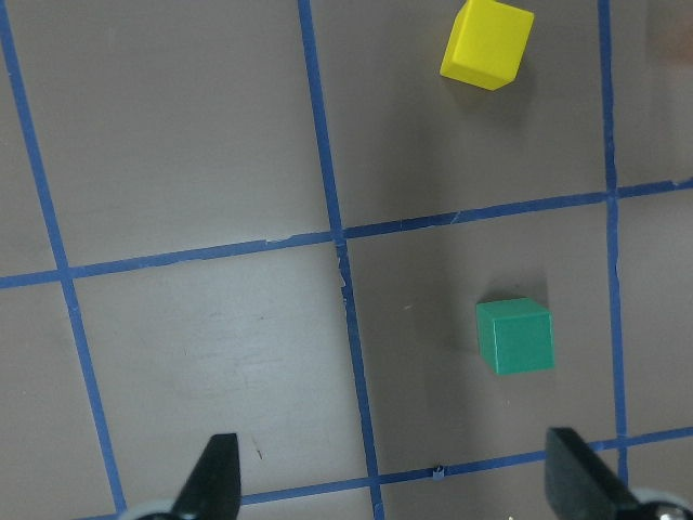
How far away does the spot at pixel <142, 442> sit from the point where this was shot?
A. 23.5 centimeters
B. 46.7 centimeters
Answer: B. 46.7 centimeters
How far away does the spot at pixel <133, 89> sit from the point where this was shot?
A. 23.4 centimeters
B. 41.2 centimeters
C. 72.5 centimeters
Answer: B. 41.2 centimeters
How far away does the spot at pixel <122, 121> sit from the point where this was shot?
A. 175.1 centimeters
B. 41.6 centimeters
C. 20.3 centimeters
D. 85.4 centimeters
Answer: B. 41.6 centimeters
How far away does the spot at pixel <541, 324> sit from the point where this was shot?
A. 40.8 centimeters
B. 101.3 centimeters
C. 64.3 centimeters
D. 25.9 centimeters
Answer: A. 40.8 centimeters
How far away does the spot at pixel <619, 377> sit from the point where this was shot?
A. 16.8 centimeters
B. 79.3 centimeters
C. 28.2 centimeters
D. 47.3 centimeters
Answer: D. 47.3 centimeters
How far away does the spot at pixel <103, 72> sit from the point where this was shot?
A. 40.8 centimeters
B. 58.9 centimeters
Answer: A. 40.8 centimeters
